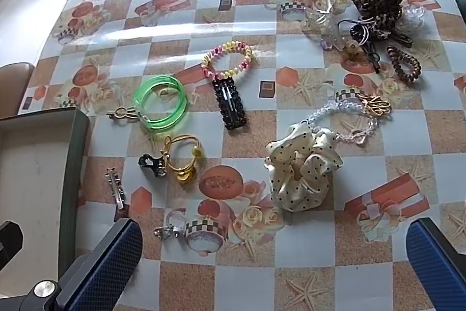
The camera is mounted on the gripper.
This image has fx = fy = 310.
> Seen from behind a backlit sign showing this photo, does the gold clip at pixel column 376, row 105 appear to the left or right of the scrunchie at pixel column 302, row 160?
left
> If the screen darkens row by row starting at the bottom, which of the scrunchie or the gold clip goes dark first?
the scrunchie
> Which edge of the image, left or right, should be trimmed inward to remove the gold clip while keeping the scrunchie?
right
